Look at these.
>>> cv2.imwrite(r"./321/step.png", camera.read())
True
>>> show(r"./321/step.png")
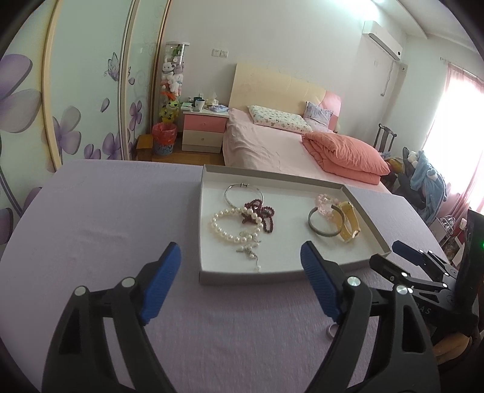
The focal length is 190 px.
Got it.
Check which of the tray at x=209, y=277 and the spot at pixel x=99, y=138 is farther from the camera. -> the spot at pixel x=99, y=138
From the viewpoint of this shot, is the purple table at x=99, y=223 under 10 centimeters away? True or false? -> false
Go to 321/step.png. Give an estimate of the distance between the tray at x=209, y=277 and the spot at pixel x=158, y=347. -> about 9.7 centimeters
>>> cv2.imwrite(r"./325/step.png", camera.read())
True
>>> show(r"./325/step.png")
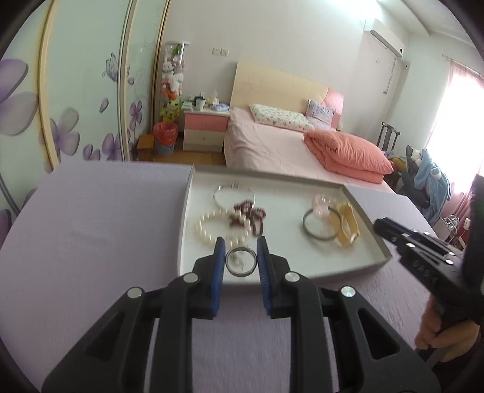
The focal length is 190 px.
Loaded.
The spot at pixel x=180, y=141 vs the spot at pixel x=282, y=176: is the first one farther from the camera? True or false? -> true
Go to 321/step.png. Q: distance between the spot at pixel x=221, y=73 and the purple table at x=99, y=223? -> about 210.4 centimeters
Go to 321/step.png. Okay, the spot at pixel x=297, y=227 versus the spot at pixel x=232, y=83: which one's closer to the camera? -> the spot at pixel x=297, y=227
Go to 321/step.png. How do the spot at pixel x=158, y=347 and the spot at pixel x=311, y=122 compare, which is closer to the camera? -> the spot at pixel x=158, y=347
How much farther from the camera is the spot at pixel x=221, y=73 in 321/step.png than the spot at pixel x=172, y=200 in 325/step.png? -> 146.5 centimeters
